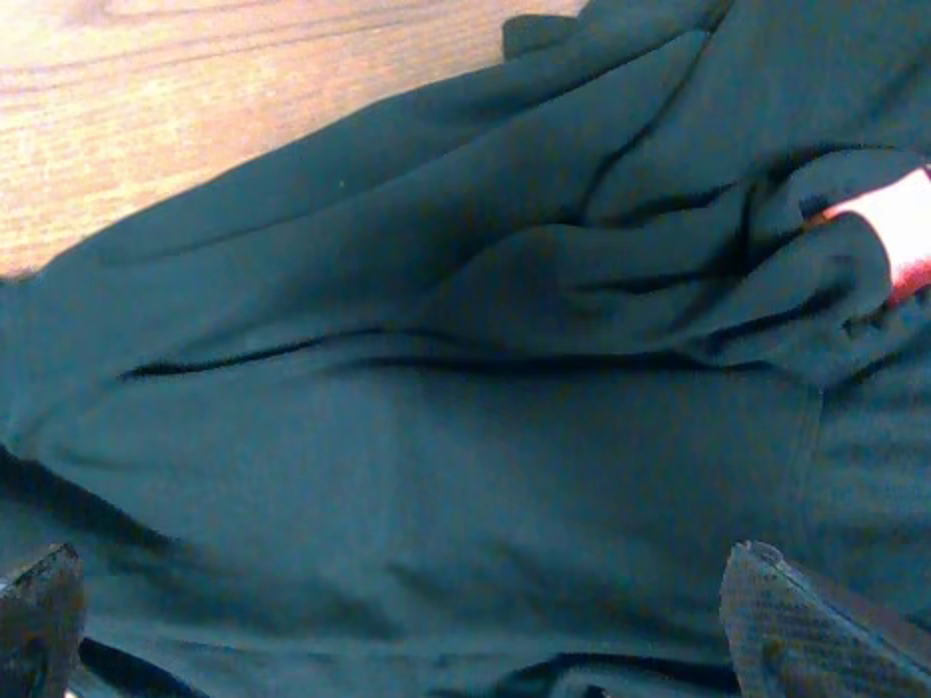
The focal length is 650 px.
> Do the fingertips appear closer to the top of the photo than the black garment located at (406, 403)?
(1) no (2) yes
(1) no
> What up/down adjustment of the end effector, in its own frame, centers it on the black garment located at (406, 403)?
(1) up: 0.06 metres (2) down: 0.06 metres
(2) down: 0.06 metres
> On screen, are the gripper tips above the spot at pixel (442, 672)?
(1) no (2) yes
(2) yes
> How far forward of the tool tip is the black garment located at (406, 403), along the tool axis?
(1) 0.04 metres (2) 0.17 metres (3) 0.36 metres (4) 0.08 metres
(2) 0.17 metres
